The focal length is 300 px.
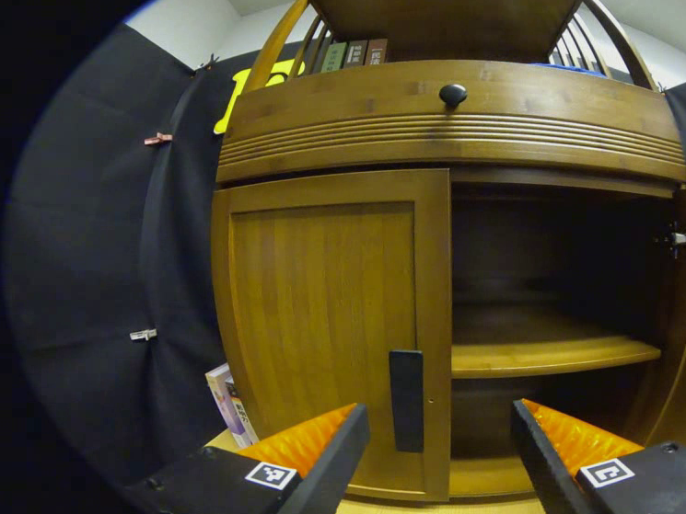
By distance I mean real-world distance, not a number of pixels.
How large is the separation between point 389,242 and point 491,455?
1.571ft

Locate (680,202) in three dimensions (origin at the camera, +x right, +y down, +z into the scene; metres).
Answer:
(0.330, -0.075, 0.143)

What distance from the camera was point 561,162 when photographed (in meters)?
0.204

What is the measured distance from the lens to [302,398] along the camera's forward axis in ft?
1.077

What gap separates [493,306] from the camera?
508 mm

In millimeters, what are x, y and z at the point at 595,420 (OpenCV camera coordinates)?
(412, 340, 295)

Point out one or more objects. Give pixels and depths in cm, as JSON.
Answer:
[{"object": "dark handle", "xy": [406, 401], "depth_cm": 24.5}]

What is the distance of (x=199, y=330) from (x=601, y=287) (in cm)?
108.9

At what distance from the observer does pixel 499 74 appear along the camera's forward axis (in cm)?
22.3

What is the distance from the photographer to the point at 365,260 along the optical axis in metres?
0.287

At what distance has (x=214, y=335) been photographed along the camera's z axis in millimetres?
877

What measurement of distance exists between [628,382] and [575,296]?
0.917ft

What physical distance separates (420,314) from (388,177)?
153mm

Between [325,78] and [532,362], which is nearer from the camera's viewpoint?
[532,362]

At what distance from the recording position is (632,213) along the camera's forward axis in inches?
9.85

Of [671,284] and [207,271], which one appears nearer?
[671,284]

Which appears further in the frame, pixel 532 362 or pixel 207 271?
pixel 207 271

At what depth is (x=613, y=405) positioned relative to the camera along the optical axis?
248 millimetres
